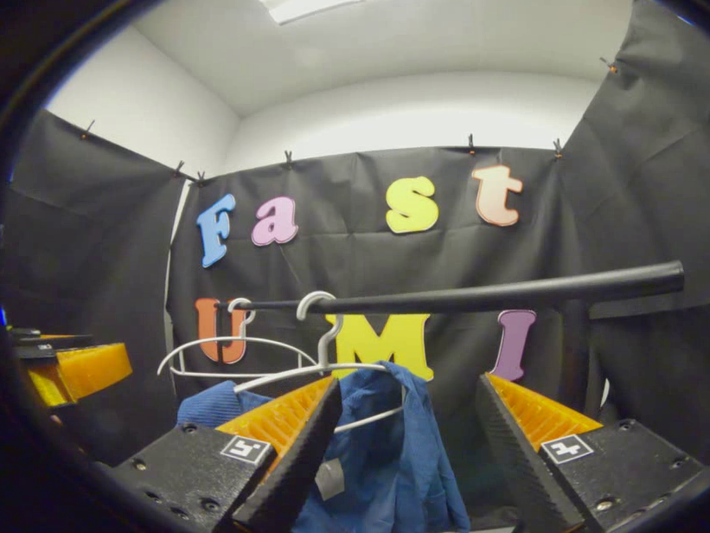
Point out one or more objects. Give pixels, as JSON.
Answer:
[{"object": "blue garment", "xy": [385, 462]}]

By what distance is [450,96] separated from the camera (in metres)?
1.284

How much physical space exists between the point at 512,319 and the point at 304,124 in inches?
63.10

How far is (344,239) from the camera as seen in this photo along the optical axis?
0.923 metres

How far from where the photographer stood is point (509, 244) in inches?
29.67

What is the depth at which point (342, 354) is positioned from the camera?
0.807 metres

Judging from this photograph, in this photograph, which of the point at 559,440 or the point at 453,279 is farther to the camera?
the point at 453,279

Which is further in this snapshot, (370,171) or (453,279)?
(370,171)

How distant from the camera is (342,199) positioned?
983 mm

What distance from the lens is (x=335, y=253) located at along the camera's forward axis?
3.000 ft

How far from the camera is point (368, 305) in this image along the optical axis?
9.27 inches

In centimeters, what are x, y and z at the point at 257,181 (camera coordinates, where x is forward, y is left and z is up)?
(104.8, 39.7, 38.7)

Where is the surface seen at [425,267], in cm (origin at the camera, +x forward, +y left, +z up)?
(81.9, -20.8, -0.1)

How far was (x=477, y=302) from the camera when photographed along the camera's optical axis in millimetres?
163

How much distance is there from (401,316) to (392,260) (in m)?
0.190

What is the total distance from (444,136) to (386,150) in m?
0.370

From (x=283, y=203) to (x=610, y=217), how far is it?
1046 millimetres

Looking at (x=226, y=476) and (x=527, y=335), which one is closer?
(x=226, y=476)
